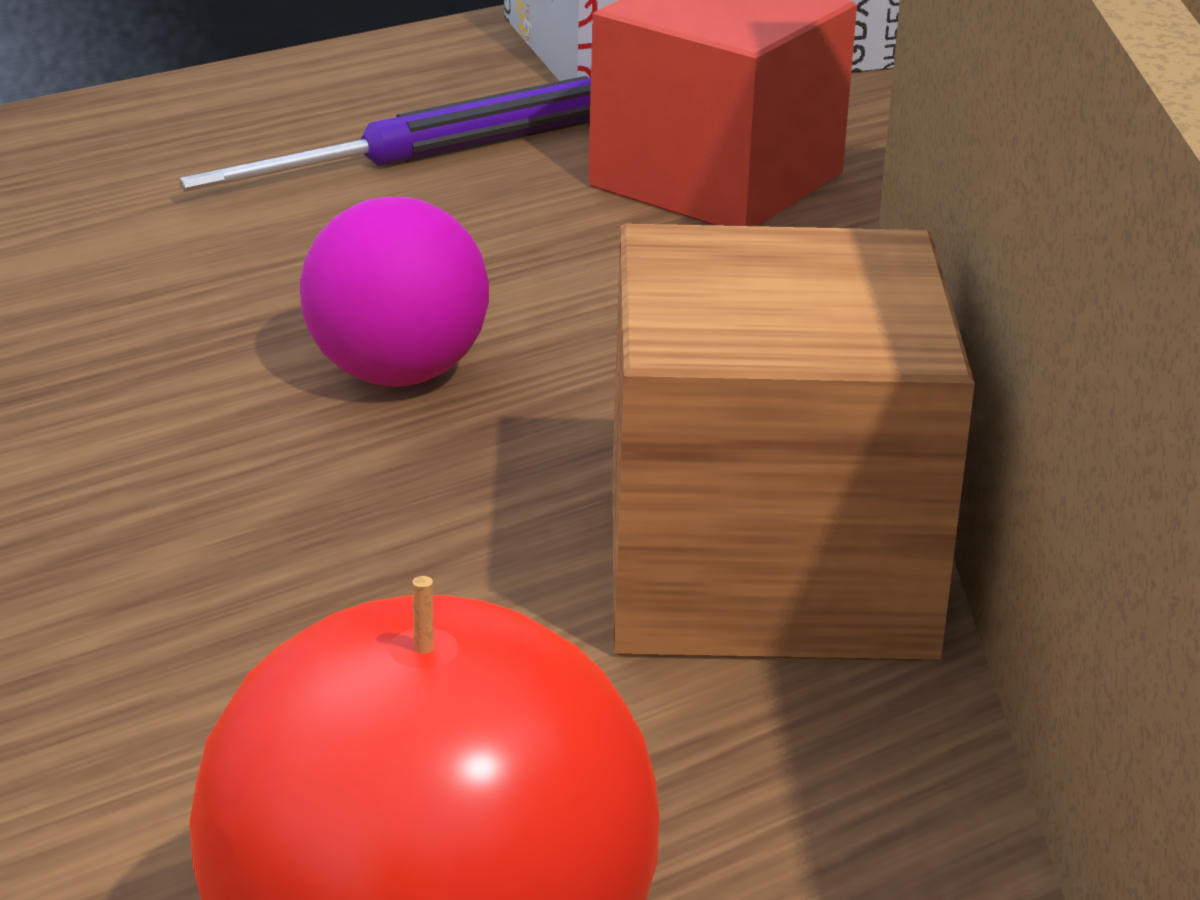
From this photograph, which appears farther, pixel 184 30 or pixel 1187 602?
pixel 184 30

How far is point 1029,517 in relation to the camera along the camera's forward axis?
366 mm

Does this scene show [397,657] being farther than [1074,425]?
No

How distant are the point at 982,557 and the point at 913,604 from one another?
0.061ft

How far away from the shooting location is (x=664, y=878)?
34.7cm

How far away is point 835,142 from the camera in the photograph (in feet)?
1.839

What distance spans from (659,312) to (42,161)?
0.236 m

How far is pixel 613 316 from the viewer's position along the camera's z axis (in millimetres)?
502

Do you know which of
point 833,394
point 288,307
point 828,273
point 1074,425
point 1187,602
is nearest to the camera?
point 1187,602

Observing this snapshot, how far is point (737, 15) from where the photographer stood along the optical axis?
536 mm

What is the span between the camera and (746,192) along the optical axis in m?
0.532

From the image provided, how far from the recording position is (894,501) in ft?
1.242

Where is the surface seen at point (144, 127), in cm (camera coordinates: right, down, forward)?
(-11.4, -8.1, 58.4)

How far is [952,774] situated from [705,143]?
206mm

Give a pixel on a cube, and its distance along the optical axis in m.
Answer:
(785, 443), 0.373 m

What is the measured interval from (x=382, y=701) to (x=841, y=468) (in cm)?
11.2

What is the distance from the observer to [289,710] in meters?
0.293

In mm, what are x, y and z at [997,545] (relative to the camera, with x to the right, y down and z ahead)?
(66, 16, 388)
